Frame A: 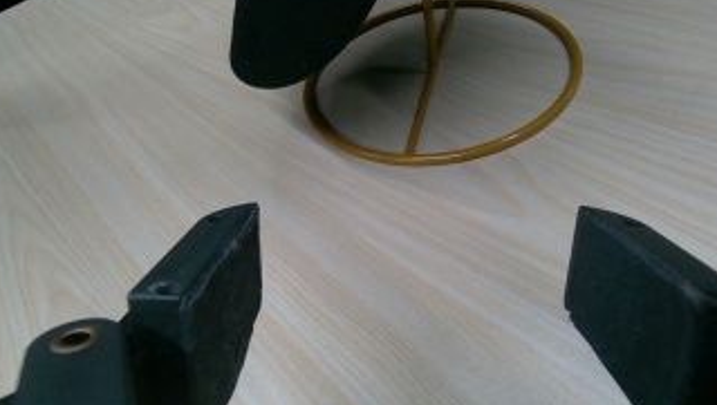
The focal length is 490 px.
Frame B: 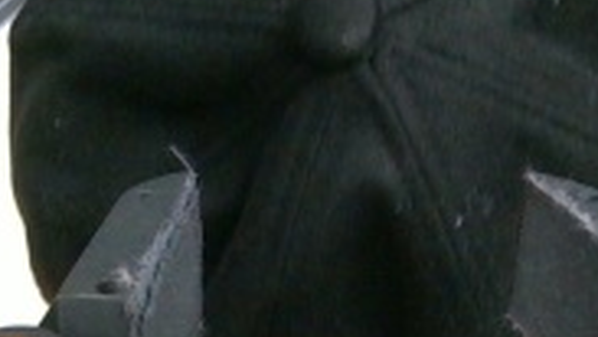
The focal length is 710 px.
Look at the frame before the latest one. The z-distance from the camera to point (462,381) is 16.8 centimetres.
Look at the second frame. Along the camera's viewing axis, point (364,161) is 15.5 centimetres out.
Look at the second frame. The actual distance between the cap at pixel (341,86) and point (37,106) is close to 9.2 centimetres.
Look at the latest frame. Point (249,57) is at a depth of 16.4 centimetres.
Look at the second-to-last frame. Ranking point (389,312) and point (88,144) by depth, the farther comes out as point (88,144).
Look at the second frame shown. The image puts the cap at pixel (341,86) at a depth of 15.4 centimetres.
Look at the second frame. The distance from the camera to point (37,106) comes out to 19.6 centimetres.
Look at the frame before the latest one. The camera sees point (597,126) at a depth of 23.1 centimetres.
